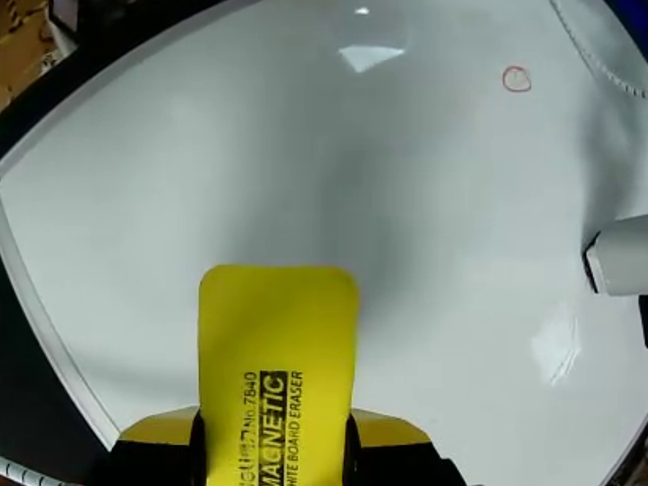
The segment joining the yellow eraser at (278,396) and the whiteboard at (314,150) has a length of 5 in.
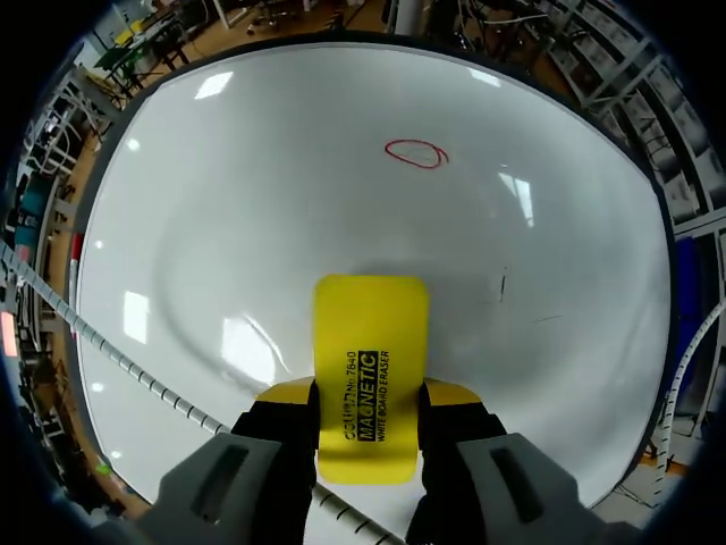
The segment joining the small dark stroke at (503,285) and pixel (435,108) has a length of 6 in.
